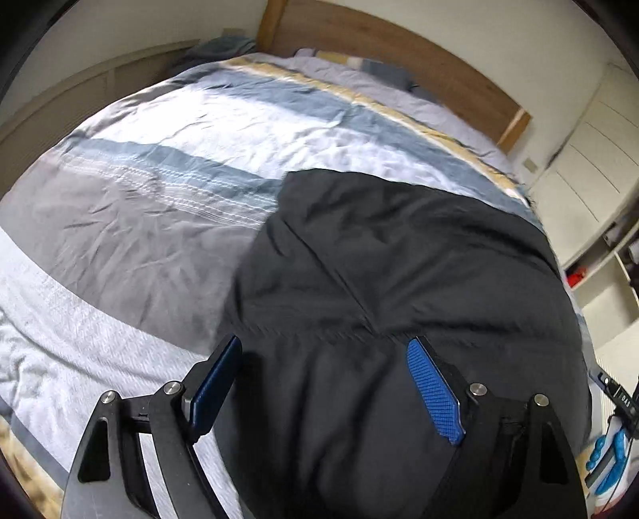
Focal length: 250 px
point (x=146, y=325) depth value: 6 in
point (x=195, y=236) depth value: 9 in
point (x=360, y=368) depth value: 5 in
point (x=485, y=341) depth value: 5 in
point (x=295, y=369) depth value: 5 in
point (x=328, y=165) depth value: 15 in
